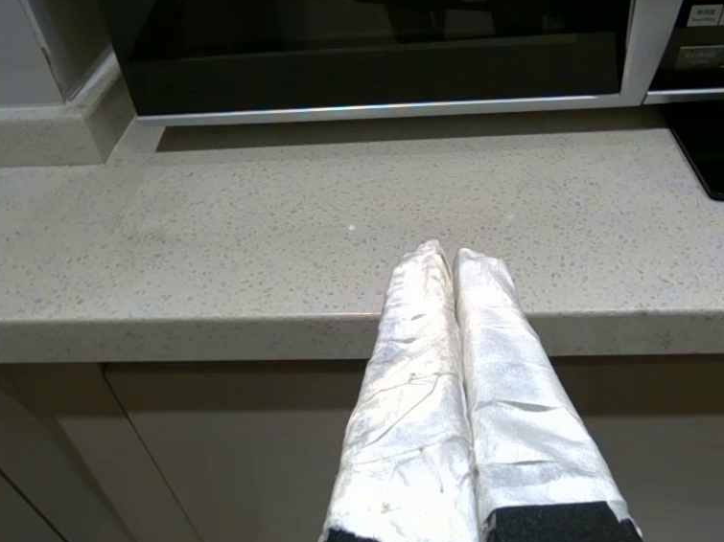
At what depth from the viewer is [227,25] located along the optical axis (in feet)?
1.430

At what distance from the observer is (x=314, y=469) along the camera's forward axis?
0.470 meters

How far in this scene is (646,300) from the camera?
338mm

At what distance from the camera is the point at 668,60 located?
438mm

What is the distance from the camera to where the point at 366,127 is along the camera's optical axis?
492mm

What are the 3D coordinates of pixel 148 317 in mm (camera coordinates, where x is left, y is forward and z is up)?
(124, 366, -27)

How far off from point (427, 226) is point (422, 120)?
0.129 metres

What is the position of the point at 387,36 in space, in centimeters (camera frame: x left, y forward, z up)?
(-1.9, 43.7, 16.1)

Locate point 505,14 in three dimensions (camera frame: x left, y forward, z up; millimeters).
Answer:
(-97, 422, 172)

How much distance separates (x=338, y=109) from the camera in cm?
47.0

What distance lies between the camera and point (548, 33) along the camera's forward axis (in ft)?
1.404

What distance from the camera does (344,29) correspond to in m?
0.435

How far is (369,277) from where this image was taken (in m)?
0.375
